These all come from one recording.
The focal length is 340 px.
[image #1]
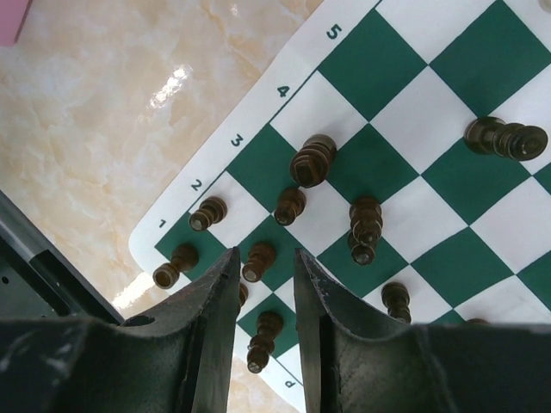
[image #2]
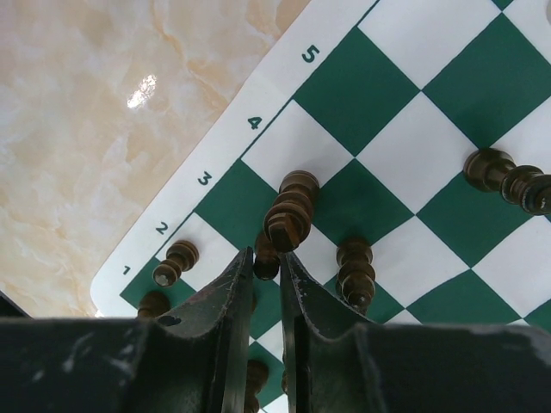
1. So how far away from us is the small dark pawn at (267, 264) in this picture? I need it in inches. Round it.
approximately 6 inches
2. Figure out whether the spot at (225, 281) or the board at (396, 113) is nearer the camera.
the spot at (225, 281)
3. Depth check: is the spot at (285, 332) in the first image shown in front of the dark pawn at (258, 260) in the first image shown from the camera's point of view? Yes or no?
no
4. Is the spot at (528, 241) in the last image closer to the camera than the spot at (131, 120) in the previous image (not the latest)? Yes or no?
yes
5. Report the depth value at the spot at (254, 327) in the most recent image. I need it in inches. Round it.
approximately 7 inches
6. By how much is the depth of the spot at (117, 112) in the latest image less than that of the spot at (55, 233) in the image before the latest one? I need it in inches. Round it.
3 inches
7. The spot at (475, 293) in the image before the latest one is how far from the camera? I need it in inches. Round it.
approximately 7 inches
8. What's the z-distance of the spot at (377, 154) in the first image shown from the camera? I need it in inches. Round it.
approximately 7 inches
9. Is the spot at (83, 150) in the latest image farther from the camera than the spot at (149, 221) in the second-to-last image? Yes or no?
no
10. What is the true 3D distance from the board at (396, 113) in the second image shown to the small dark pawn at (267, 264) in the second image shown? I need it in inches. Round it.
approximately 3 inches
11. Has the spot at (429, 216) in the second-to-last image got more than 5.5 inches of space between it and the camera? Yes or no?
yes
